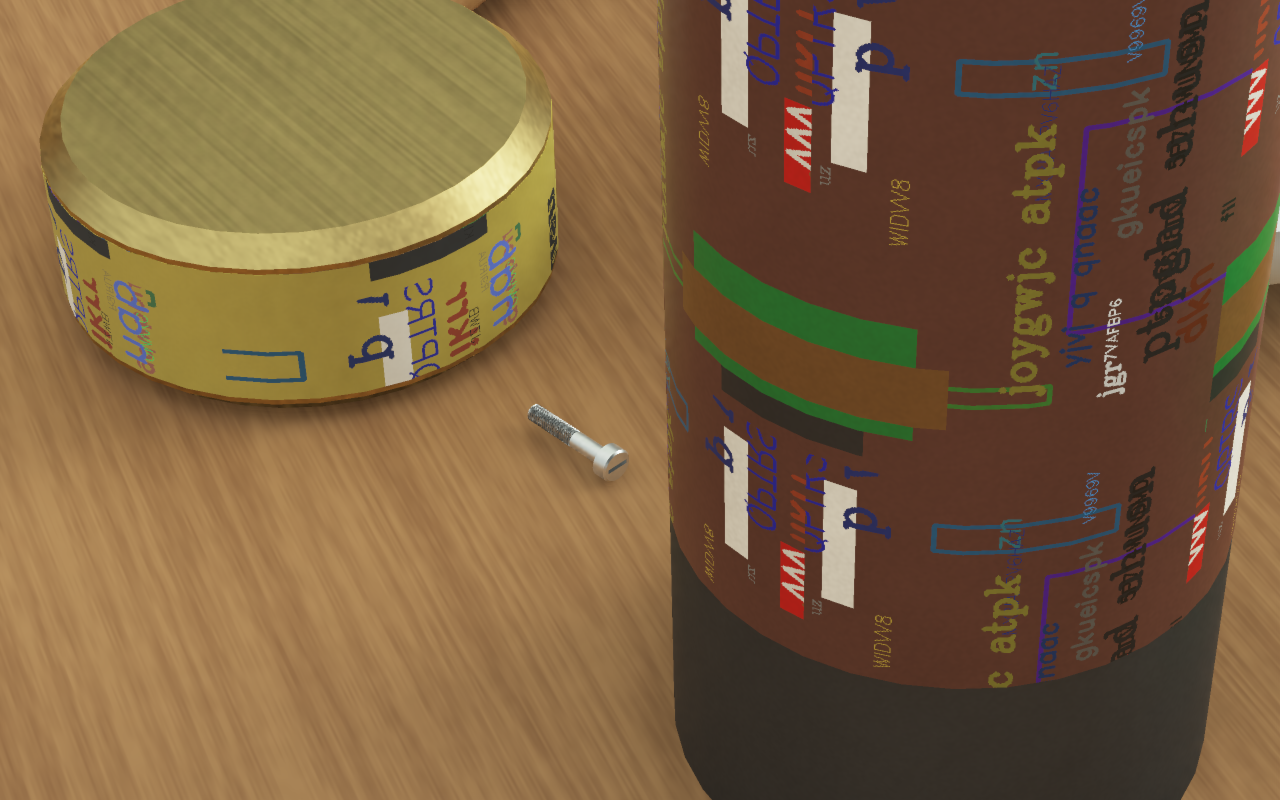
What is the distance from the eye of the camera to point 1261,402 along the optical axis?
0.469 meters

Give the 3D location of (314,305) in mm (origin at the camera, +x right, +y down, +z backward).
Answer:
(-51, -15, -456)

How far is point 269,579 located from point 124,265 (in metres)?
0.058

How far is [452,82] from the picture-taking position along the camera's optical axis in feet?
1.586

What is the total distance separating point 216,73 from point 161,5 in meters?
0.090

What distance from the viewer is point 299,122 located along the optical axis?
475mm

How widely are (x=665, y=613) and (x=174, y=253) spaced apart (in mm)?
96

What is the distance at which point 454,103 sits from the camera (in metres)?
0.478

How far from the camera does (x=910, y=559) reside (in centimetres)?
35.1

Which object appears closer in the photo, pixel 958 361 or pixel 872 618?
pixel 958 361

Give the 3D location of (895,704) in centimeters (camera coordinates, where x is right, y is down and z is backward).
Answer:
(3.2, 3.8, -36.7)

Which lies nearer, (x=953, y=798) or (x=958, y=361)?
(x=958, y=361)

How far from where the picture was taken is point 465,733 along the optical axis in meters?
0.415

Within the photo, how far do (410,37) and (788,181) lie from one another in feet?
0.599

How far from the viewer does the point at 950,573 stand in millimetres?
351

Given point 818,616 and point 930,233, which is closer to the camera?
point 930,233

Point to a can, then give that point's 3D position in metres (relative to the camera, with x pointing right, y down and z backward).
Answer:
(302, 195), at (-0.053, -0.032, -0.459)

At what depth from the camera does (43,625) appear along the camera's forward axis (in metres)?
0.435
